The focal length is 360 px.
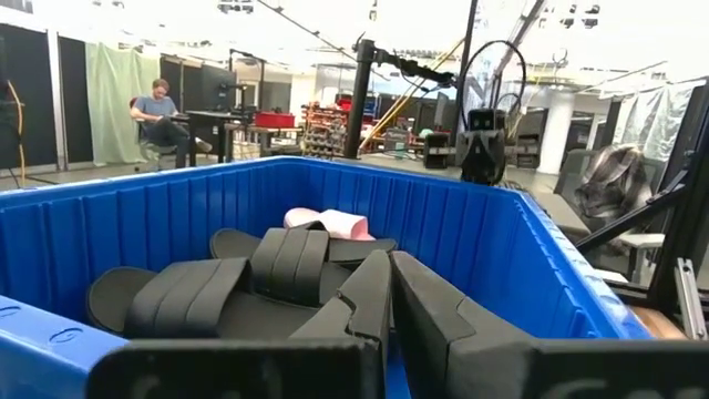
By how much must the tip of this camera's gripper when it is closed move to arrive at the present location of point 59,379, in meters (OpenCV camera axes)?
(-0.113, 0.042, 0.013)

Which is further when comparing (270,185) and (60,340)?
(270,185)

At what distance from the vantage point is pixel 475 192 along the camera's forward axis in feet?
1.92

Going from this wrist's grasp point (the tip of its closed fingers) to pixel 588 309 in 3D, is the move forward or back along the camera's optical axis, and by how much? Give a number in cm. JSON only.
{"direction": "forward", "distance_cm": 10.5}

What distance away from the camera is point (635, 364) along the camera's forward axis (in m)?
0.04

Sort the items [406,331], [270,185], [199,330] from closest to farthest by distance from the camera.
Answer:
[406,331] < [199,330] < [270,185]

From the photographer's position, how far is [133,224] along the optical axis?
1.184 ft

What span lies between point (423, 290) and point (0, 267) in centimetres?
32.7

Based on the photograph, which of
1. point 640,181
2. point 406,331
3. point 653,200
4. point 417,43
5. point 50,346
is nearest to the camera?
point 406,331

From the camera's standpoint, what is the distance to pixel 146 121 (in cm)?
440.8

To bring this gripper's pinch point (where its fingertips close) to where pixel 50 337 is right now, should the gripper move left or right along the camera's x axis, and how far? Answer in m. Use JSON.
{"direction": "left", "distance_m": 0.124}

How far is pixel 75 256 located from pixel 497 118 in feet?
1.79

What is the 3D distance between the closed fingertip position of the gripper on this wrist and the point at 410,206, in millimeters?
521

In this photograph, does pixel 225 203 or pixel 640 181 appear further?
pixel 640 181

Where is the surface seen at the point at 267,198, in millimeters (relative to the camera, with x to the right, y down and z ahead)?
(-154, -7, 614)

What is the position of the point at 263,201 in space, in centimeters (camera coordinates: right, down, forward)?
(-15.8, -0.3, 59.9)

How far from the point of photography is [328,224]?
620mm

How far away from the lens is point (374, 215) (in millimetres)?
650

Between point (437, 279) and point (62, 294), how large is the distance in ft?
1.15

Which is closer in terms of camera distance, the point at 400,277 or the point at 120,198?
the point at 400,277

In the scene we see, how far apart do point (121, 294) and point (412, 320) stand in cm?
36.4

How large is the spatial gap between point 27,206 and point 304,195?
45.6 cm

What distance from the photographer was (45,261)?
0.28 meters

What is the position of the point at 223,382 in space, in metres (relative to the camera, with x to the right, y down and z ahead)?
(-0.013, 0.018, 0.035)

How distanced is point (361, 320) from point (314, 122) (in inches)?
195.59

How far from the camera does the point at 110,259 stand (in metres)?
0.34

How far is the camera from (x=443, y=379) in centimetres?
6.2
